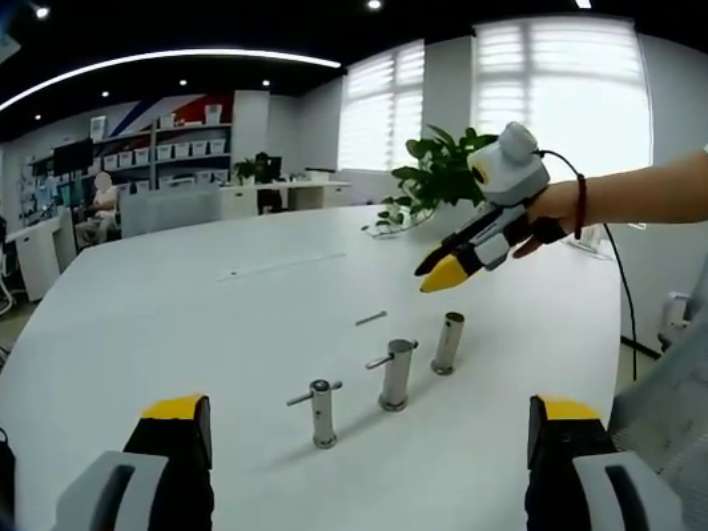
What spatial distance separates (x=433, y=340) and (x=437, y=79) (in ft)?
10.17

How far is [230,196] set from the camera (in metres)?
2.65

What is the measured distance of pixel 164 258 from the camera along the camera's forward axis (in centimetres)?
57.4

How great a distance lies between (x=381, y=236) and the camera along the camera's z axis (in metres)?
0.82

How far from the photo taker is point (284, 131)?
4.99m

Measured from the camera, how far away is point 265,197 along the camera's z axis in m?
3.97

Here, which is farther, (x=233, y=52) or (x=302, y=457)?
(x=233, y=52)

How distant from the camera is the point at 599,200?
0.19 meters

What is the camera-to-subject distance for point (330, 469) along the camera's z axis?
16.4cm

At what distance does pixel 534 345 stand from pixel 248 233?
0.77 meters

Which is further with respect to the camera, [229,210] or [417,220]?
[229,210]

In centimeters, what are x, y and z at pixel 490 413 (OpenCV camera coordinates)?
(12.4, 13.4, 21.0)

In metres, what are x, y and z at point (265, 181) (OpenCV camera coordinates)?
(-1.124, -1.067, 3.349)

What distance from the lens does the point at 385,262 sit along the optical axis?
1.943 feet

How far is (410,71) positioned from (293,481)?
372.8 cm

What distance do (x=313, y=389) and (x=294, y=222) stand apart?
0.85m

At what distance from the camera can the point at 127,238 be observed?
30.00 inches

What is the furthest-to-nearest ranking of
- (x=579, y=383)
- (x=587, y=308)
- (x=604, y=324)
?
(x=587, y=308)
(x=604, y=324)
(x=579, y=383)

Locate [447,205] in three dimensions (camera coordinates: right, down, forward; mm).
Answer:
(279, -181, 798)

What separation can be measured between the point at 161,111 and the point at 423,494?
580.1 cm

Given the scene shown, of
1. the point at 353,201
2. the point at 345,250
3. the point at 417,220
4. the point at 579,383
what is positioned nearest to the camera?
the point at 579,383

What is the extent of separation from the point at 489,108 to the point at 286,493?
2880 millimetres

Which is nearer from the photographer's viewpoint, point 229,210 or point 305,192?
point 229,210
